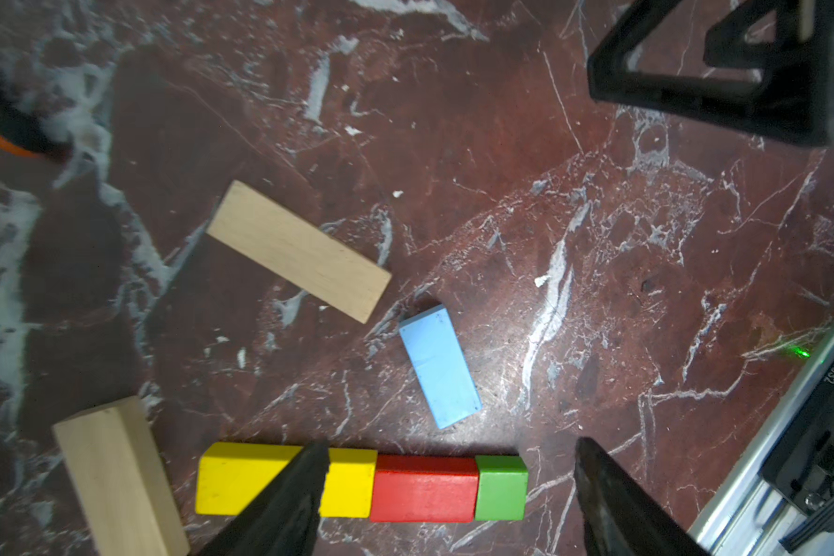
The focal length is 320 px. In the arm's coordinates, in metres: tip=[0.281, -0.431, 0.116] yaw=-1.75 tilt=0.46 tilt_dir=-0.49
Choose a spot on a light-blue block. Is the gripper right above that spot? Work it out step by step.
Light-blue block: pixel (427, 331)
Spot straight below the gripper: (428, 363)
Gap right in the image ≈ -0.001 m
Gap up in the image ≈ 0.017 m
Image right, in the arm's axes = (cos(yaw), sin(yaw)) = (cos(-1.75), sin(-1.75)) = (-0.178, -0.984)
Image up, in the arm's axes = (-sin(yaw), cos(yaw)) = (0.984, -0.178)
Move = gap right * image right + gap up * image up = -0.001 * (-0.178, -0.984) + 0.017 * (0.984, -0.178) = (0.017, -0.002) m
Goal = tip + move = (0.281, -0.431) + (0.017, -0.002) = (0.298, -0.433) m
Length of the move = sqrt(0.017^2 + (-0.002)^2) = 0.017 m
Lined up (within 0.02 m)? 0.017 < 0.02, so yes
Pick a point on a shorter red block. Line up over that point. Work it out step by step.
Shorter red block: pixel (424, 488)
Spot straight below the gripper: (428, 363)
Gap right in the image ≈ -0.003 m
Gap up in the image ≈ -0.069 m
Image right, in the arm's axes = (cos(yaw), sin(yaw)) = (cos(-1.75), sin(-1.75)) = (-0.178, -0.984)
Image up, in the arm's axes = (-sin(yaw), cos(yaw)) = (0.984, -0.178)
Move = gap right * image right + gap up * image up = -0.003 * (-0.178, -0.984) + (-0.069) * (0.984, -0.178) = (-0.067, 0.015) m
Goal = tip + move = (0.281, -0.431) + (-0.067, 0.015) = (0.214, -0.416) m
Length of the move = sqrt((-0.067)^2 + 0.015^2) = 0.069 m
Lined up before moving (within 0.02 m)? 0.069 >= 0.02, so no
